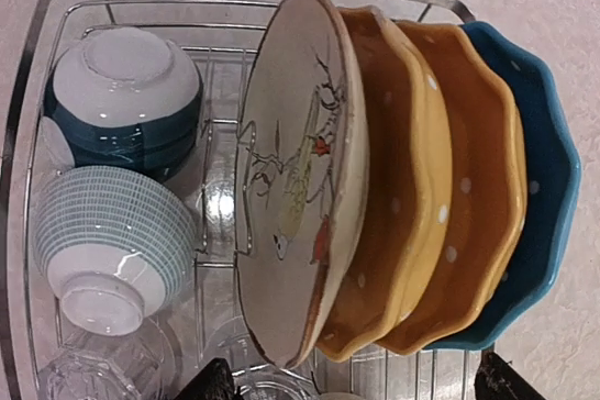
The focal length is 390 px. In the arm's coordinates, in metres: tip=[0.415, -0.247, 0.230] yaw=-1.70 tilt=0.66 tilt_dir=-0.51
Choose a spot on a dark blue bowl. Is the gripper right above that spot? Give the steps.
Dark blue bowl: pixel (124, 101)
Spot straight below the gripper: (319, 338)
Offset right in the image ≈ -0.097 m
Offset up in the image ≈ 0.110 m
Image right, in the arm's axes = (cos(yaw), sin(yaw)) = (cos(-1.70), sin(-1.70)) = (-0.129, -0.992)
Image up, in the arm's axes = (-sin(yaw), cos(yaw)) = (0.992, -0.129)
Move = offset right · image right + offset up · image up = -0.097 · (-0.129, -0.992) + 0.110 · (0.992, -0.129) = (0.122, 0.082) m
New position = tip + move = (0.415, -0.247) + (0.122, 0.082) = (0.537, -0.165) m
Length of the move = √(0.122² + 0.082²) = 0.147 m
Lined up (within 0.02 m)? 0.147 ≥ 0.02, so no
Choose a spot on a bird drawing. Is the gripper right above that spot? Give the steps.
Bird drawing: pixel (292, 184)
Spot straight below the gripper: (319, 338)
Offset right in the image ≈ -0.001 m
Offset up in the image ≈ 0.069 m
Image right, in the arm's axes = (cos(yaw), sin(yaw)) = (cos(-1.70), sin(-1.70)) = (-0.129, -0.992)
Image up, in the arm's axes = (-sin(yaw), cos(yaw)) = (0.992, -0.129)
Move = offset right · image right + offset up · image up = -0.001 · (-0.129, -0.992) + 0.069 · (0.992, -0.129) = (0.069, -0.008) m
New position = tip + move = (0.415, -0.247) + (0.069, -0.008) = (0.484, -0.255) m
Length of the move = √(0.069² + (-0.008)²) = 0.069 m
Lined up (within 0.02 m)? 0.069 ≥ 0.02, so no
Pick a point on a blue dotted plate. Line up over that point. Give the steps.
Blue dotted plate: pixel (548, 173)
Spot straight below the gripper: (319, 338)
Offset right in the image ≈ 0.093 m
Offset up in the image ≈ 0.062 m
Image right, in the arm's axes = (cos(yaw), sin(yaw)) = (cos(-1.70), sin(-1.70)) = (-0.129, -0.992)
Image up, in the arm's axes = (-sin(yaw), cos(yaw)) = (0.992, -0.129)
Move = offset right · image right + offset up · image up = 0.093 · (-0.129, -0.992) + 0.062 · (0.992, -0.129) = (0.050, -0.100) m
New position = tip + move = (0.415, -0.247) + (0.050, -0.100) = (0.465, -0.347) m
Length of the move = √(0.050² + (-0.100)²) = 0.112 m
Already lined up (within 0.02 m)? 0.112 ≥ 0.02, so no
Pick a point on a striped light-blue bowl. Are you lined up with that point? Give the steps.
Striped light-blue bowl: pixel (106, 251)
Spot straight below the gripper: (319, 338)
Offset right in the image ≈ -0.102 m
Offset up in the image ≈ 0.031 m
Image right, in the arm's axes = (cos(yaw), sin(yaw)) = (cos(-1.70), sin(-1.70)) = (-0.129, -0.992)
Image up, in the arm's axes = (-sin(yaw), cos(yaw)) = (0.992, -0.129)
Move = offset right · image right + offset up · image up = -0.102 · (-0.129, -0.992) + 0.031 · (0.992, -0.129) = (0.044, 0.097) m
New position = tip + move = (0.415, -0.247) + (0.044, 0.097) = (0.459, -0.150) m
Length of the move = √(0.044² + 0.097²) = 0.107 m
Lined up (within 0.02 m)? 0.107 ≥ 0.02, so no
